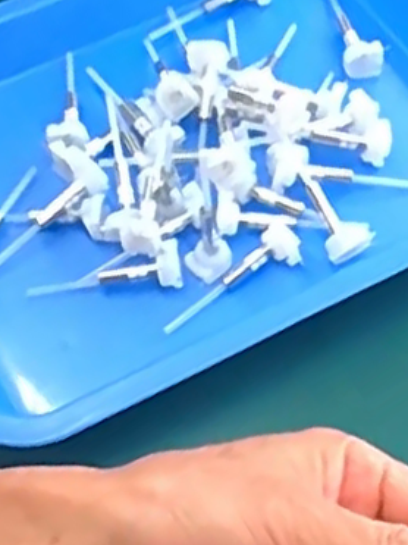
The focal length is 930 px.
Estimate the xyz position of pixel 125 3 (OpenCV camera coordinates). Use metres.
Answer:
(-0.039, -0.132, 0.479)

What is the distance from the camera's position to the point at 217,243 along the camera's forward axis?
389 millimetres

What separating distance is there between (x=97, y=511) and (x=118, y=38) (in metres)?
0.289

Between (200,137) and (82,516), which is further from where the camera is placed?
(200,137)

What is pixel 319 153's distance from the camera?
1.382 ft

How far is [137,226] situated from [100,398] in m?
0.083

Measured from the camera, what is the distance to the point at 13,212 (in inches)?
16.34

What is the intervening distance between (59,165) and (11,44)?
0.247 ft

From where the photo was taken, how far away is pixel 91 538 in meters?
0.261

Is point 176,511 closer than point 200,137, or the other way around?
point 176,511

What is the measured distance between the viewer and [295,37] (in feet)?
1.554

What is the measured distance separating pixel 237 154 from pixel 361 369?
10.6 centimetres

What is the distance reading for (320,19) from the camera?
486mm

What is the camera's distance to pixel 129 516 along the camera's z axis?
254 mm

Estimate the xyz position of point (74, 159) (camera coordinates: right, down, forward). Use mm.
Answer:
(-58, -49, 421)

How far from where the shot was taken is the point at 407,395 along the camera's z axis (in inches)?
15.05

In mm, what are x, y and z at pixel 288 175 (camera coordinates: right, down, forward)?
(37, -42, 413)

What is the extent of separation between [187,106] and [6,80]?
9.7cm

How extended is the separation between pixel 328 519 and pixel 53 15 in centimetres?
30.9

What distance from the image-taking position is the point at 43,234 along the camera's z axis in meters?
0.407
